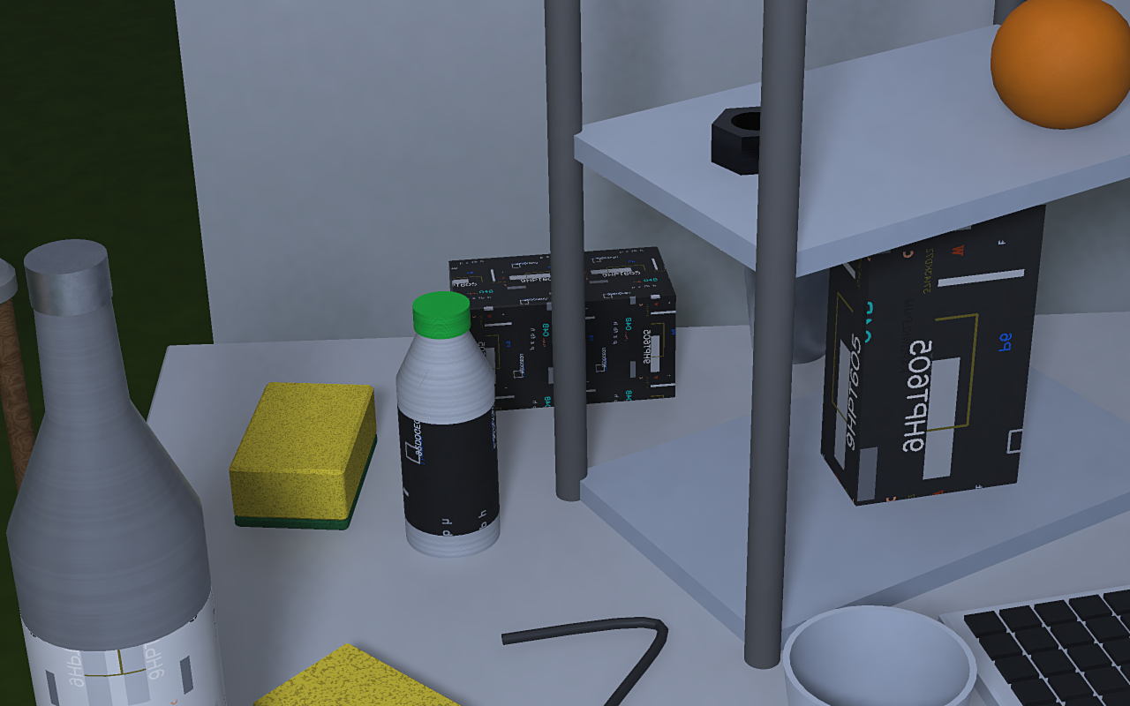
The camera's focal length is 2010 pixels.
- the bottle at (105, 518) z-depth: 75.9 cm
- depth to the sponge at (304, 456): 111.7 cm
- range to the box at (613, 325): 121.7 cm
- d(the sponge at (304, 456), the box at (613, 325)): 21.4 cm
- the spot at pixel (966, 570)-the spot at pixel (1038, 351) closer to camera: The spot at pixel (966, 570)
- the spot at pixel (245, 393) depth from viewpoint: 126.1 cm
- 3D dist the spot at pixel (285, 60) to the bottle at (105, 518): 78.4 cm
